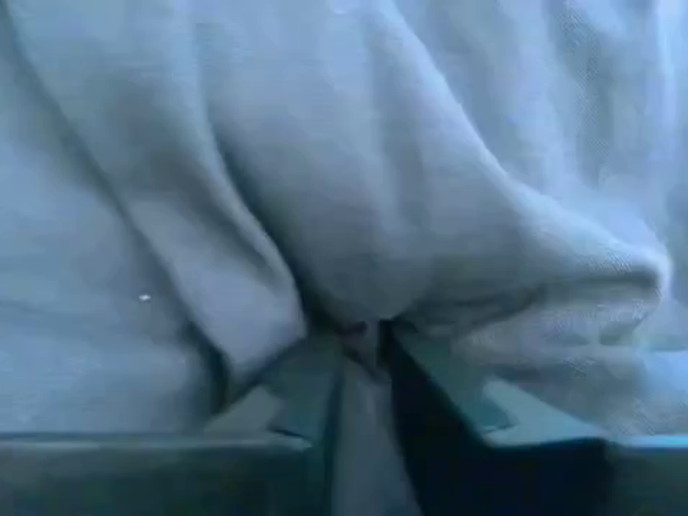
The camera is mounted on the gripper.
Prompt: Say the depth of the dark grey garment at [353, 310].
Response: 96 millimeters

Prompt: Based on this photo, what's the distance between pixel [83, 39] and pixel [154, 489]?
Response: 88 millimeters

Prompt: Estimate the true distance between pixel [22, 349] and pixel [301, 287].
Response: 53 millimeters

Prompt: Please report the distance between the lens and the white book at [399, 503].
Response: I'd need a view that shows the white book, and this one doesn't.

